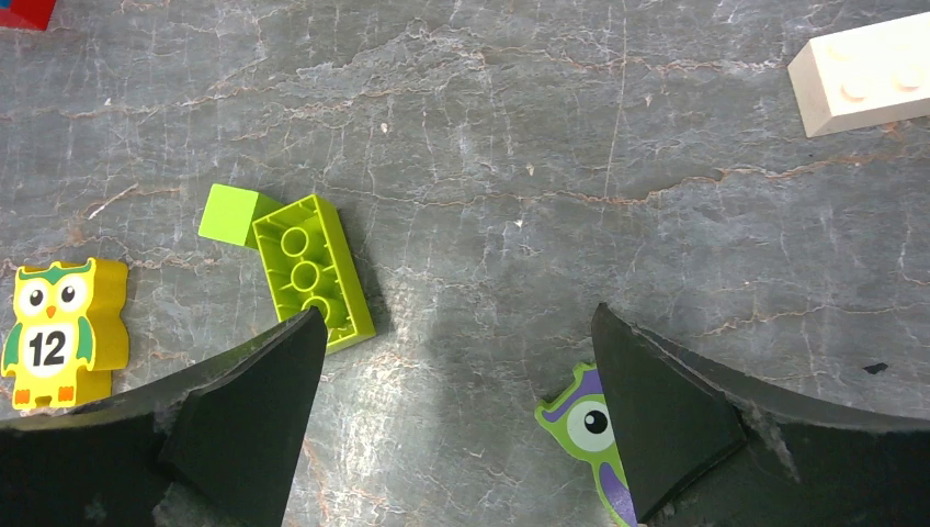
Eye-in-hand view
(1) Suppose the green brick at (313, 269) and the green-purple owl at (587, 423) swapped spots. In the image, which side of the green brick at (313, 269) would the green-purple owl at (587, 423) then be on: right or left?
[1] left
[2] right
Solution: [1]
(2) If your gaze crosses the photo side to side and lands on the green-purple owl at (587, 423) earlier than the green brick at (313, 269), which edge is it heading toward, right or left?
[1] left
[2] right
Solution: [1]
